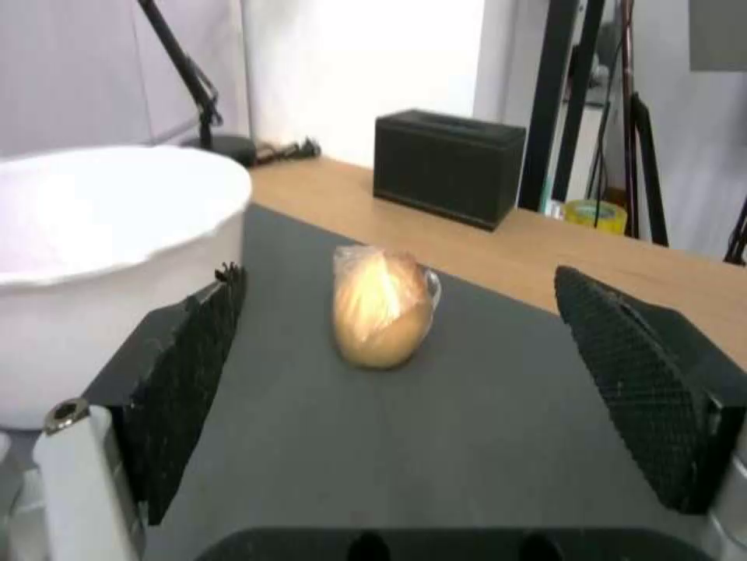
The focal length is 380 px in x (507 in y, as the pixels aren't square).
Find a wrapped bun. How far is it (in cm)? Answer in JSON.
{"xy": [382, 307], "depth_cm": 28.0}
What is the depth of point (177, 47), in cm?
69.2
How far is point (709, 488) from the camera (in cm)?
7.5
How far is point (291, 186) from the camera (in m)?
0.645
